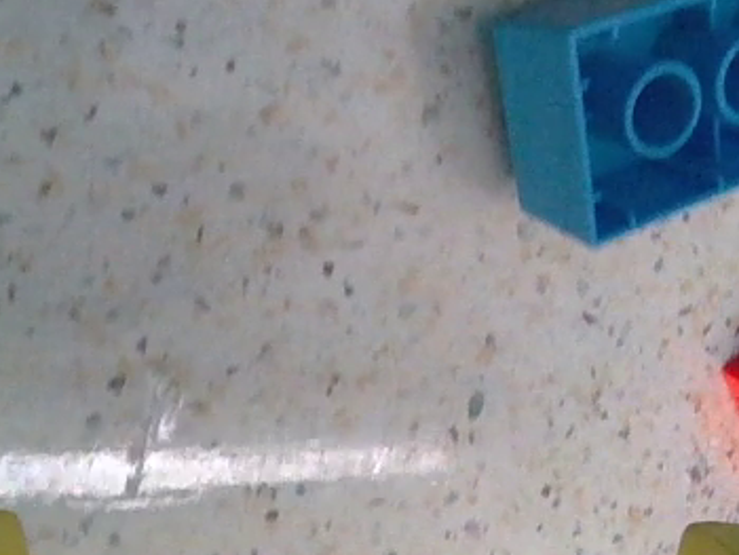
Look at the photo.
[INFO] lens-to-surface at (262, 163) distance (millimetres): 120
[INFO] lens-to-blue brick at (718, 72) distance (millimetres): 117
[INFO] lens-to-surface at (626, 11) distance (millimetres): 111
[INFO] lens-to-surface at (560, 195) distance (millimetres): 121
[INFO] lens-to-surface at (28, 311) distance (millimetres): 114
[INFO] lens-to-surface at (440, 374) distance (millimetres): 146
[INFO] the surface at (547, 150) depth value (millimetres): 119
[INFO] measured distance the blue brick at (718, 72) to the surface at (262, 163) (millimetres): 66
